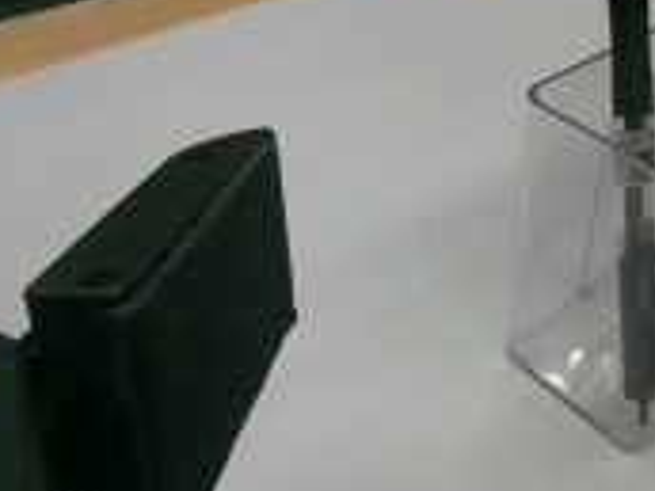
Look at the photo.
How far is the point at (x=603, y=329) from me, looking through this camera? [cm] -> In this image, the depth of the point at (x=603, y=329) is roughly 22.3 cm.
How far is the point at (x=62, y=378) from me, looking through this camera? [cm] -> In this image, the depth of the point at (x=62, y=378) is roughly 7.7 cm.
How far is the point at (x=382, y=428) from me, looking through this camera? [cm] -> In this image, the depth of the point at (x=382, y=428) is roughly 26.0 cm.
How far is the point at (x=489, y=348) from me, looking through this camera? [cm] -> In this image, the depth of the point at (x=489, y=348) is roughly 28.0 cm.
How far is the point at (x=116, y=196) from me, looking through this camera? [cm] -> In this image, the depth of the point at (x=116, y=196) is roughly 35.8 cm.
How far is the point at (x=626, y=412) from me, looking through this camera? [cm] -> In this image, the depth of the point at (x=626, y=412) is roughly 23.5 cm.
